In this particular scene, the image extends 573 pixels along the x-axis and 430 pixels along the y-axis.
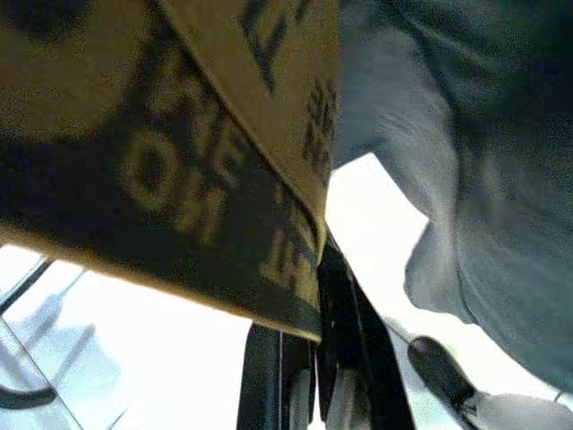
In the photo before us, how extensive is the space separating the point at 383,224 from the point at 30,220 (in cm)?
67.8

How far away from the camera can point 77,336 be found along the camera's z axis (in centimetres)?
73.1

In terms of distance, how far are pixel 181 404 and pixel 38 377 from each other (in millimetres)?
302

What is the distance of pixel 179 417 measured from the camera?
0.67 metres

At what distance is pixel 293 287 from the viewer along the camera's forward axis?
0.214 feet

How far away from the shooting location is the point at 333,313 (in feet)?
0.24

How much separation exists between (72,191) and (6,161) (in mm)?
11

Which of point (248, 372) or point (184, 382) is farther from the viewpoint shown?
point (184, 382)

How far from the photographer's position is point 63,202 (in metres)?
0.07

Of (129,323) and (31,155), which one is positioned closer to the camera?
(31,155)

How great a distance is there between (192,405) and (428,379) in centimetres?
42.5

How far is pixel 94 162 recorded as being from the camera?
6.8 centimetres

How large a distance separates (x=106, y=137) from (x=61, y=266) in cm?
84.2

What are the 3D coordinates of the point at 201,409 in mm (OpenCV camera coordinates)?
(-162, 357, 664)

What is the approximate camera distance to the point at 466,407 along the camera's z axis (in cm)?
57.9

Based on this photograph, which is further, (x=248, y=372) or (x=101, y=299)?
(x=101, y=299)

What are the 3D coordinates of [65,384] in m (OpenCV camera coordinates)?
(-0.438, 0.333, 0.709)

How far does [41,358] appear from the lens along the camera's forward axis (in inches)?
28.75

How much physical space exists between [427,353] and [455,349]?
0.05 metres

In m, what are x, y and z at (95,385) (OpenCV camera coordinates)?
(-0.377, 0.331, 0.702)

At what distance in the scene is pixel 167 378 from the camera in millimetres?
688
